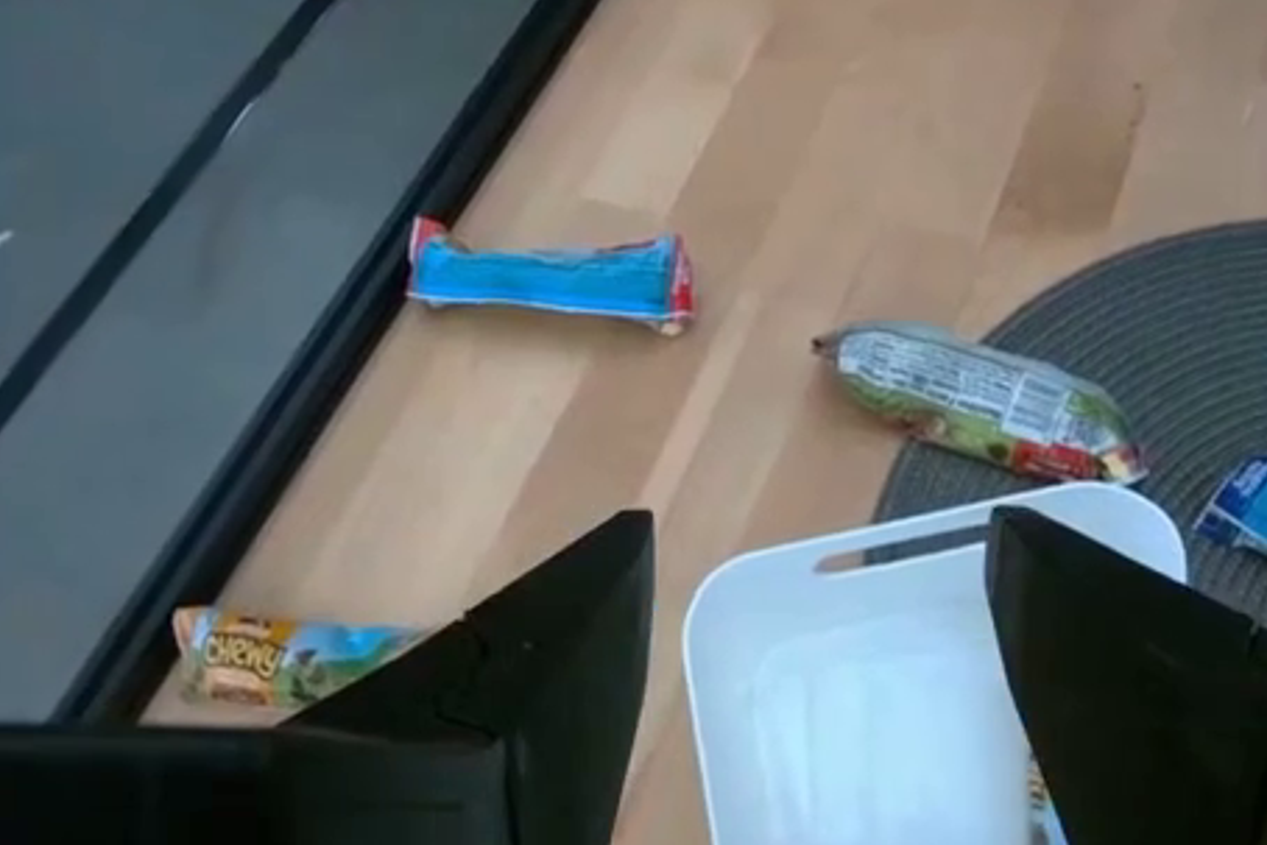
Q1. Let's figure out how wide the green bar @ [983, 402] is. A rough figure will do.
A1. 40 mm

Q2. How long is the green bar @ [983, 402] please? A rough figure will do.
A2. 123 mm

Q3. I'd like to know which is nearer the camera: the orange bar @ [280, 653] or the blue bar @ [553, 277].
A3. the orange bar

